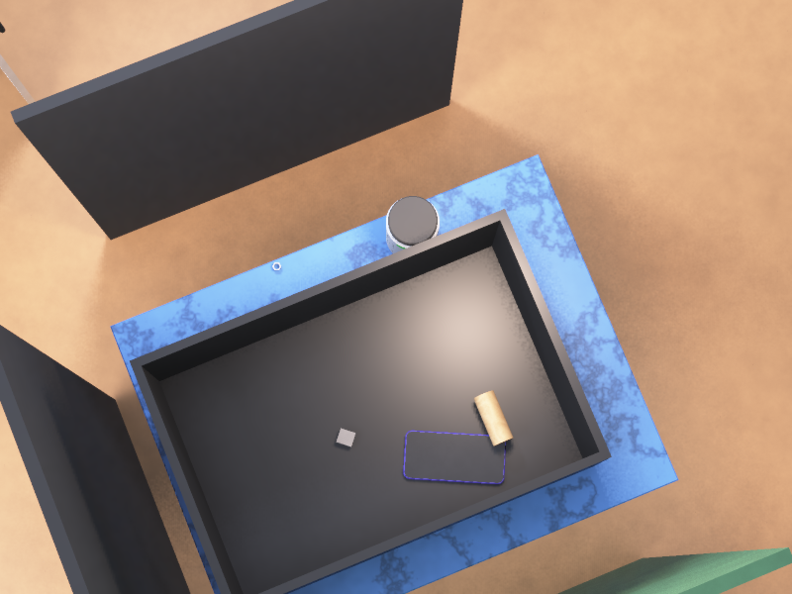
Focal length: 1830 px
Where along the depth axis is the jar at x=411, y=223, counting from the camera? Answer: Approximately 2.80 m
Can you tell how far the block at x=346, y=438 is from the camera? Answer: Approximately 2.87 m
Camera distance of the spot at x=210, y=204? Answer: Approximately 3.81 m
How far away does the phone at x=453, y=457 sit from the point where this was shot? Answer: Approximately 2.88 m
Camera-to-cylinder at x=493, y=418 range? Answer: Approximately 2.85 m
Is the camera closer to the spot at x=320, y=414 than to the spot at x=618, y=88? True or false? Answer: True
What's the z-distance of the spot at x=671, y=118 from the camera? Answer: Approximately 3.85 m
